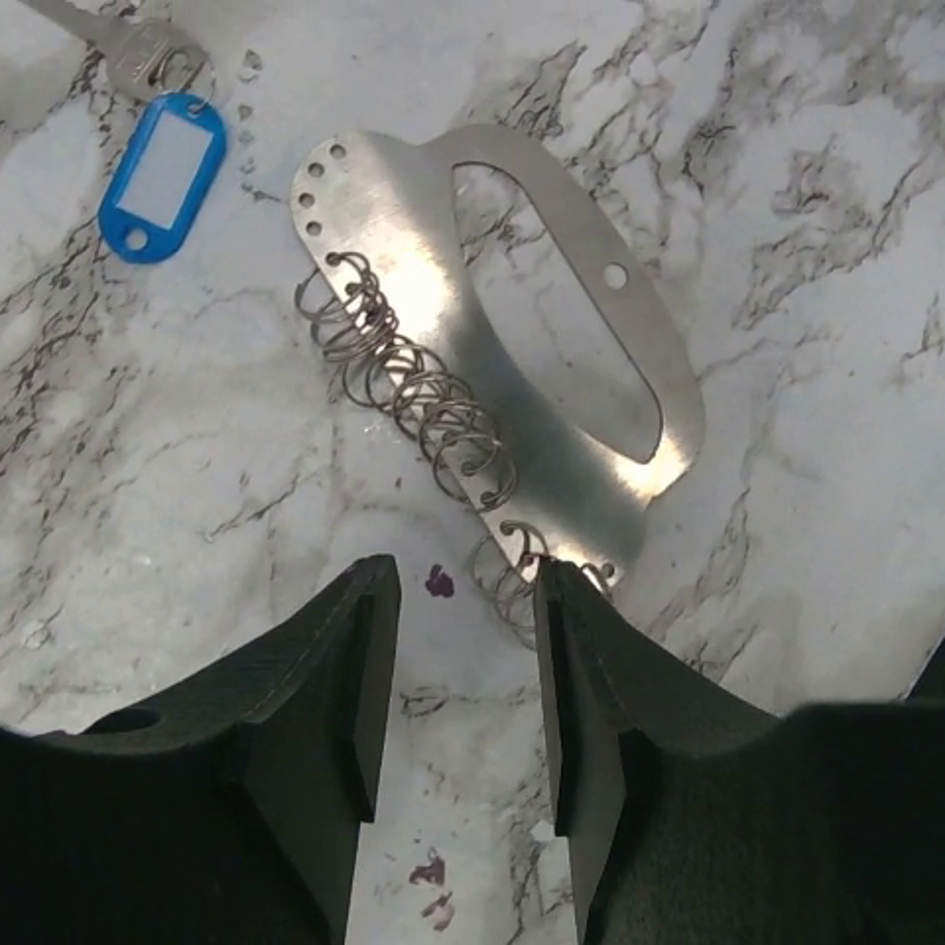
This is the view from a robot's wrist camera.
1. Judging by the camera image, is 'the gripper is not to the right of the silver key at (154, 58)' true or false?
false
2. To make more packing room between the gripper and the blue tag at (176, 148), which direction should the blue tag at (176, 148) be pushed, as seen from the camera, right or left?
left
